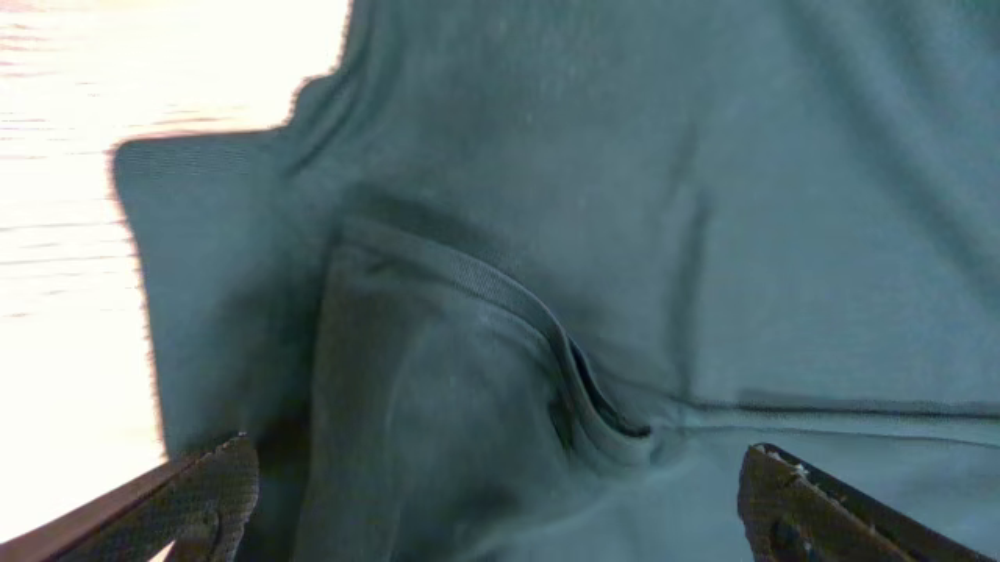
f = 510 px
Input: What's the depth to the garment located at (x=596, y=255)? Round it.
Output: Relative to the camera, the garment sits at a depth of 22 cm.
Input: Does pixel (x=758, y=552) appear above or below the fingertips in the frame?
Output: In the frame, pixel (x=758, y=552) is below the fingertips.
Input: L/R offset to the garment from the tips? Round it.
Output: In the left-right direction, the garment is displaced from the claw by 4 cm right.
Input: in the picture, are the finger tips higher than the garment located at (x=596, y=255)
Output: No.
